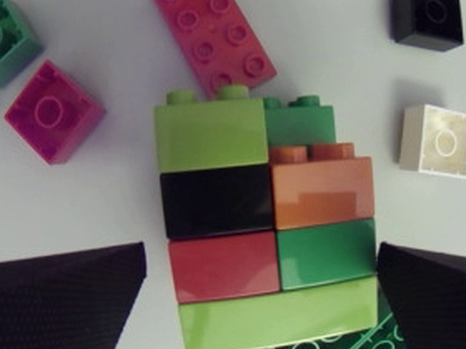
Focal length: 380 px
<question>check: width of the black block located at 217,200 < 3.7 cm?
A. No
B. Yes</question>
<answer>B.</answer>
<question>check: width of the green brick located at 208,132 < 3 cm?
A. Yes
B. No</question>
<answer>A.</answer>
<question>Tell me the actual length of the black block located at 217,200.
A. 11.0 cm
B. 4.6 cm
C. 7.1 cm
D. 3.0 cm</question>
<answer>D.</answer>
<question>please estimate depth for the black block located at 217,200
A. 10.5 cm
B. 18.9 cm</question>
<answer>A.</answer>
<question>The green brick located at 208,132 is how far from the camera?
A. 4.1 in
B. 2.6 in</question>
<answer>A.</answer>
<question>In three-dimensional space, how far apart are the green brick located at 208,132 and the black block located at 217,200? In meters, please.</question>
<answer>0.019 m</answer>
